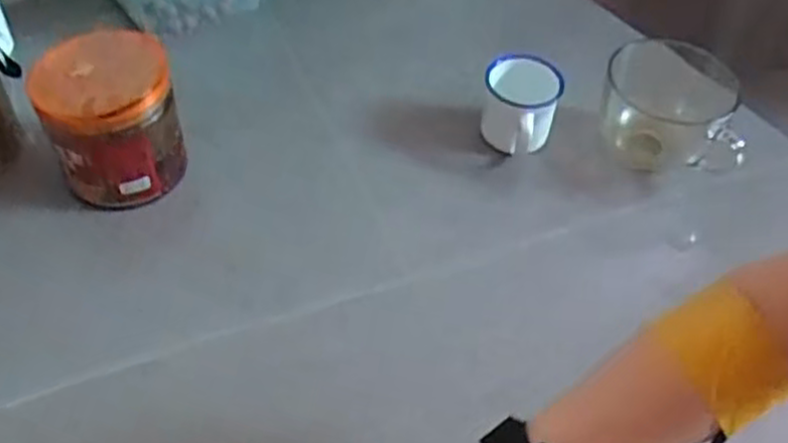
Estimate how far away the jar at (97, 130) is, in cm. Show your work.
Edge pixels: (88, 32), (132, 207)
True span ≈ 13.8 cm
Span in pixels = √((132 - 88)² + (207 - 32)²) = 180 px
Focal length ≈ 770 px
Distance from the camera = focal length · true span / span in pixels = 770 · 13.8 / 180 = 59.0 cm
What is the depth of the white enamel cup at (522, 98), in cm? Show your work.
Edge pixels: (522, 54), (522, 153)
True span ≈ 8.3 cm
Span in pixels = 153 - 54 = 99 px
Distance from the camera = focal length · true span / span in pixels = 770 · 8.3 / 99 = 64.6 cm
